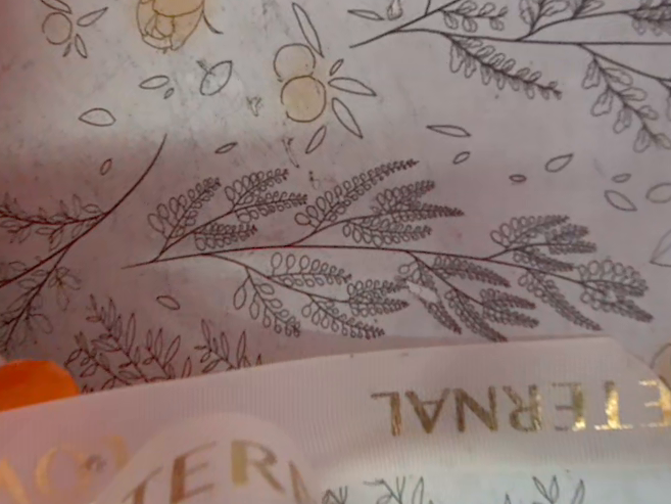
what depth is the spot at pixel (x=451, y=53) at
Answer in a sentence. By my estimate, the spot at pixel (x=451, y=53) is 149 mm from the camera.
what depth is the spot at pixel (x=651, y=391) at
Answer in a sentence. By my estimate, the spot at pixel (x=651, y=391) is 148 mm from the camera.
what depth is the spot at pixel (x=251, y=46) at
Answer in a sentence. By my estimate, the spot at pixel (x=251, y=46) is 155 mm from the camera.
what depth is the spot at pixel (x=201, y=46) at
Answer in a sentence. By my estimate, the spot at pixel (x=201, y=46) is 157 mm from the camera.
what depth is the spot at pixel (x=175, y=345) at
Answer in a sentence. By my estimate, the spot at pixel (x=175, y=345) is 163 mm from the camera.
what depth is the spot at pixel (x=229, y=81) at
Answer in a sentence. By my estimate, the spot at pixel (x=229, y=81) is 157 mm from the camera.
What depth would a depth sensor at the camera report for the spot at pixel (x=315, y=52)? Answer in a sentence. In camera coordinates, the spot at pixel (x=315, y=52) has a depth of 153 mm.
